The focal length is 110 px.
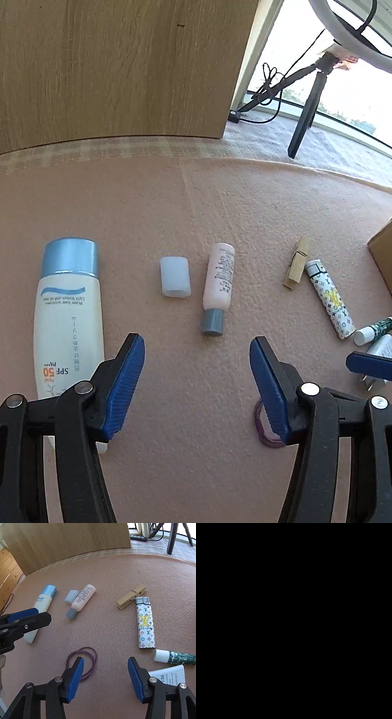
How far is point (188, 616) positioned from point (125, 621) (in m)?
0.11

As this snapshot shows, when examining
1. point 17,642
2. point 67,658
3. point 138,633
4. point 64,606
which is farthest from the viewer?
point 17,642

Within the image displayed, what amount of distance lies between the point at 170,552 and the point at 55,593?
33.1 cm

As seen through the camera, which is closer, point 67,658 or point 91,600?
point 67,658

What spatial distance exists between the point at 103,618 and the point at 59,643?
8.9 cm

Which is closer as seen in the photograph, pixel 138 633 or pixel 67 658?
pixel 138 633

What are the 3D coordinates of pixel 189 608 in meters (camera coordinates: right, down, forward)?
(0.153, -0.026, 0.127)

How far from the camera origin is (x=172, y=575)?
16.4cm

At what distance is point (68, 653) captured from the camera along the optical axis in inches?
6.48

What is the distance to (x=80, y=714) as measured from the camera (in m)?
0.11

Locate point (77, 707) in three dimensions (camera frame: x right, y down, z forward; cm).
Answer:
(-3.5, 13.1, 12.0)

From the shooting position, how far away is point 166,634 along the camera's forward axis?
0.416ft

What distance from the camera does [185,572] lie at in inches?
6.19

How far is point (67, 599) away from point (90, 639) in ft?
0.32

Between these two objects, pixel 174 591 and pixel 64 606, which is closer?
pixel 174 591

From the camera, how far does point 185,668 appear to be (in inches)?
3.77

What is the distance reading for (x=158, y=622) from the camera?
13.8 centimetres

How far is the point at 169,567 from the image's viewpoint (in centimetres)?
17.6

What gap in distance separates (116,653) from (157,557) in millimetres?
247

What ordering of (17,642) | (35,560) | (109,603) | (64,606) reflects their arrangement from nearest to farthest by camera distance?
(109,603), (64,606), (17,642), (35,560)

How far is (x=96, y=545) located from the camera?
278mm

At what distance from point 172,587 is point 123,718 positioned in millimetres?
233

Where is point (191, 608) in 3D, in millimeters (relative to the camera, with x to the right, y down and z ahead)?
(157, -27, 126)
